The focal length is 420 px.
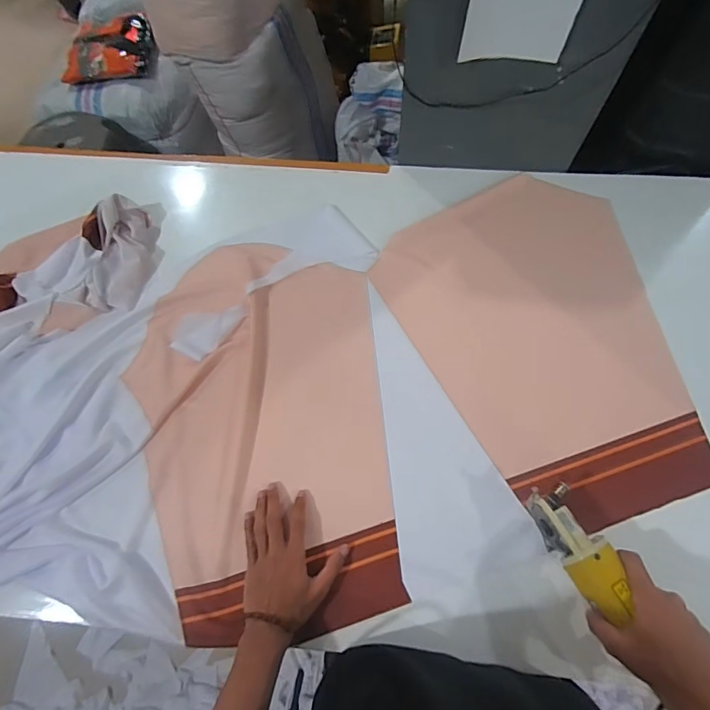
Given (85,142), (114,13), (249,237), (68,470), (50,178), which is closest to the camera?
(68,470)

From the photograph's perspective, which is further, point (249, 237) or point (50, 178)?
point (50, 178)

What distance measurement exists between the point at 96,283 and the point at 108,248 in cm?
6.3

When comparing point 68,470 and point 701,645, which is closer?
point 701,645

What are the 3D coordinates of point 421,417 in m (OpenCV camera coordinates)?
(0.100, 0.092, 0.632)

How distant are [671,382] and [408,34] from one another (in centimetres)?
64.8

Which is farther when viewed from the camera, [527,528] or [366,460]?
[366,460]

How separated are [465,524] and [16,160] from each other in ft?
4.35

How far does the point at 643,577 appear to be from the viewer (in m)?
0.46

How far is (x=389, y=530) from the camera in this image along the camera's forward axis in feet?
1.92

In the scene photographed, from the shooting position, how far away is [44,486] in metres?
0.61

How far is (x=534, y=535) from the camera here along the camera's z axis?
57.3 centimetres

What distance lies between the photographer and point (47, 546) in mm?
585

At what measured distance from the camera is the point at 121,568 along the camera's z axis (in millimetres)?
559

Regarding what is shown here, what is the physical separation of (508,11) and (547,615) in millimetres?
784

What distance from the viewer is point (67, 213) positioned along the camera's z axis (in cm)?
119.1

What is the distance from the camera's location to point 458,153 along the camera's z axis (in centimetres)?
80.1

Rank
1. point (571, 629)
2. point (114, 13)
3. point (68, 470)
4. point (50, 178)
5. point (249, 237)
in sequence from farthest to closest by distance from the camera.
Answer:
point (114, 13)
point (50, 178)
point (249, 237)
point (68, 470)
point (571, 629)

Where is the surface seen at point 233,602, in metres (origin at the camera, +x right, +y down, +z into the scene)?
(-0.159, 0.324, 0.568)

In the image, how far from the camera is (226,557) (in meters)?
0.58

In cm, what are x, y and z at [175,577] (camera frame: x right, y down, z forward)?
(-23.7, 29.5, 57.7)

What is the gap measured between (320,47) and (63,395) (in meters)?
1.44

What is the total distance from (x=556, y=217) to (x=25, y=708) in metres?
1.78
